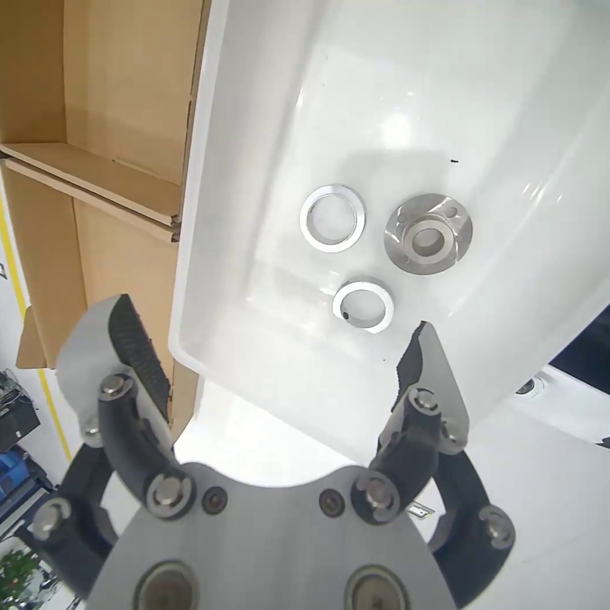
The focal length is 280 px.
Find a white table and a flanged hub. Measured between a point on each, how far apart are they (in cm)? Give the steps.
White table: at (431, 87), depth: about 16.0 cm
Flanged hub: at (457, 230), depth: about 17.7 cm
Offset in the image plane: about 8.7 cm
Depth offset = 17.7 - 16.0 = 1.7 cm
Distance = sqrt(offset in the image plane^2 + depth offset^2) = sqrt(8.7^2 + 1.7^2) = 8.9 cm
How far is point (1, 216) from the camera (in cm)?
158.3
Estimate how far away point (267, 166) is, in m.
0.22
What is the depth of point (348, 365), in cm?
27.2
